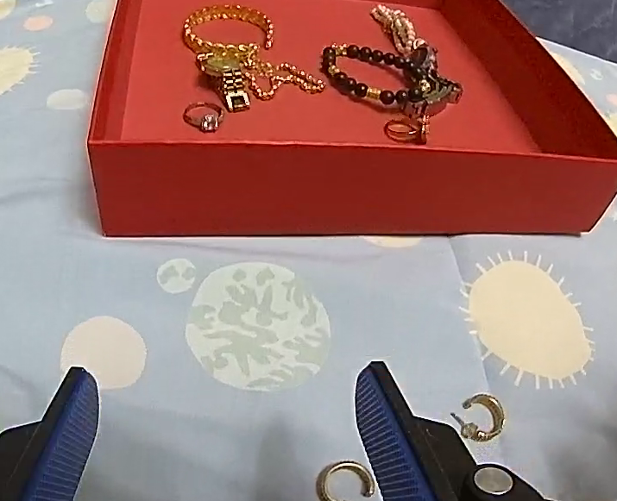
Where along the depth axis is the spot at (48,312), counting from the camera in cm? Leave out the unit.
17
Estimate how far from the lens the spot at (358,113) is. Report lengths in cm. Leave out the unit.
29
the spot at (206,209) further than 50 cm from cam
no
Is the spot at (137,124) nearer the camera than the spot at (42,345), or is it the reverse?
spot at (42,345)
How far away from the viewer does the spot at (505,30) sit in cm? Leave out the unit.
32
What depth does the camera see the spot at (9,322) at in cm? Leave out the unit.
17
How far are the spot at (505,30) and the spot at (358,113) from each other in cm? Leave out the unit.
13
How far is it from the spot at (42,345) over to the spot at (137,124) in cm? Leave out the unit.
13
